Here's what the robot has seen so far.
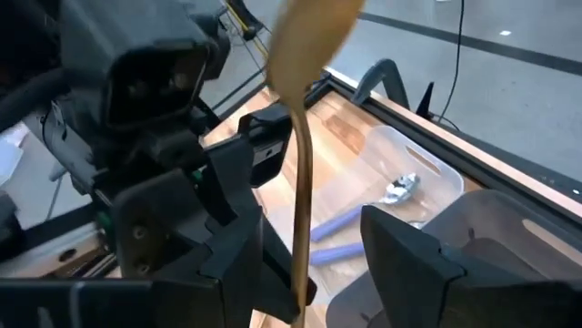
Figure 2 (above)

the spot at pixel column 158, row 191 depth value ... 11.6 centimeters
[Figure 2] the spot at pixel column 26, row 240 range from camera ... 10.9 centimeters
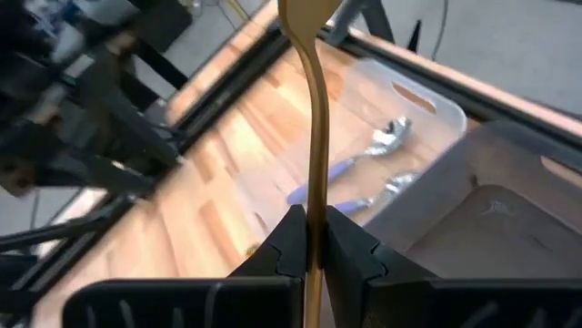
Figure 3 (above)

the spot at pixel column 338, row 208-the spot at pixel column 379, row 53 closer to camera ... the spot at pixel column 338, row 208
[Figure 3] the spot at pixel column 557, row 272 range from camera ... 21.4 centimeters
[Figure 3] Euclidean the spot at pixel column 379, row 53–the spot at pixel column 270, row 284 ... 39.9 centimeters
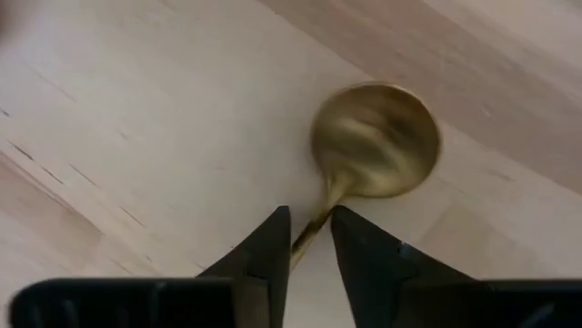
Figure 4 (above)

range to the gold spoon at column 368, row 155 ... 10.0 centimeters
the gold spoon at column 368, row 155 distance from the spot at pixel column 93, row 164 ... 10.5 centimeters
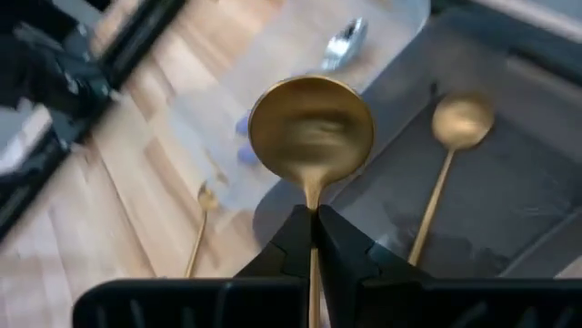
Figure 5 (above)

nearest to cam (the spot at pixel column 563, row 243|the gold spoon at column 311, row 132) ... the gold spoon at column 311, row 132
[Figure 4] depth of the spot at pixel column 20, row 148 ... 11.8 centimeters
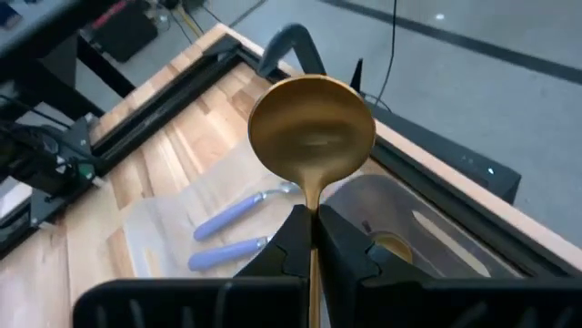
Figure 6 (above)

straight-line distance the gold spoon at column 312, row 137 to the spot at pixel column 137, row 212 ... 38.1 centimeters
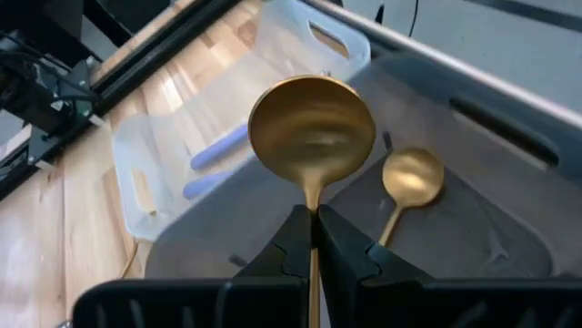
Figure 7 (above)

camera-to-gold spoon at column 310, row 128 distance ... 10.6 centimeters
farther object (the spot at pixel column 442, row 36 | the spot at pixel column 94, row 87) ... the spot at pixel column 442, row 36
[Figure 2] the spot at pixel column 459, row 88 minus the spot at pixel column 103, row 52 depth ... 137.0 centimeters
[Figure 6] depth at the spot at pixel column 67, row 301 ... 37.3 centimeters
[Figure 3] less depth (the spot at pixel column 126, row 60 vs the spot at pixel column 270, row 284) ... the spot at pixel column 270, row 284
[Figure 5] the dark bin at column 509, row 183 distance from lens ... 20.8 centimeters
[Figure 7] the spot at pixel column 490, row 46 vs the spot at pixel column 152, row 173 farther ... the spot at pixel column 490, row 46
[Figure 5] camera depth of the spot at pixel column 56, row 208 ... 46.1 centimeters
